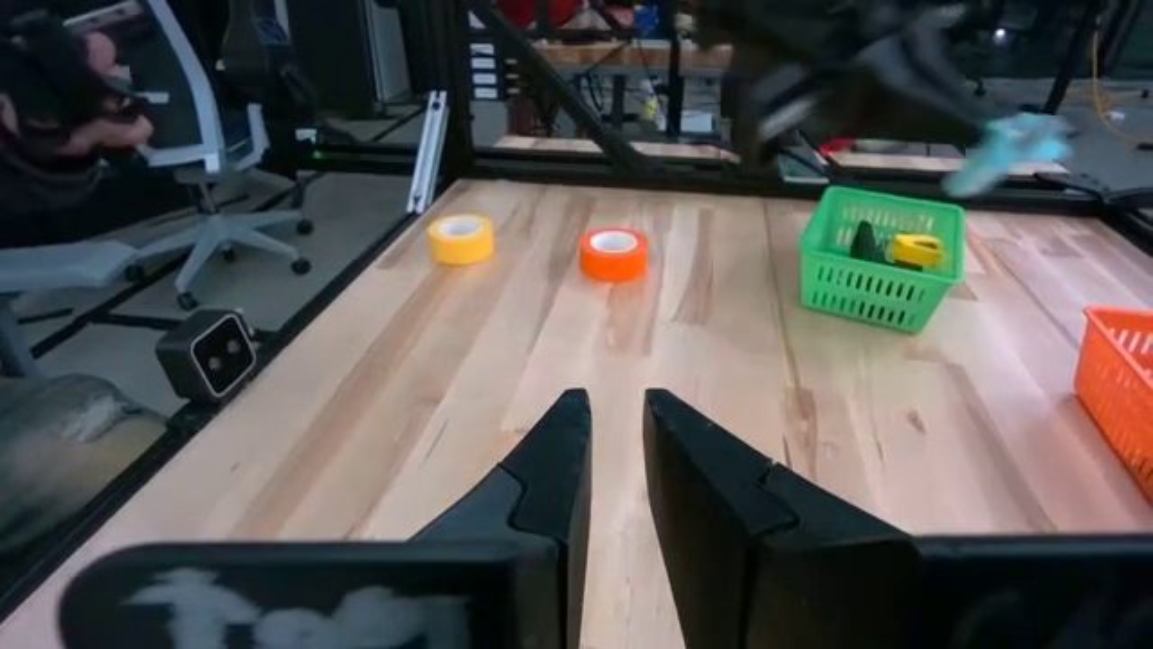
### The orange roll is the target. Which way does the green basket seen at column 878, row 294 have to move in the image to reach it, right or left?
Left.

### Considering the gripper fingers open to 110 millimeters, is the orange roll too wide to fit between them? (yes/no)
No.

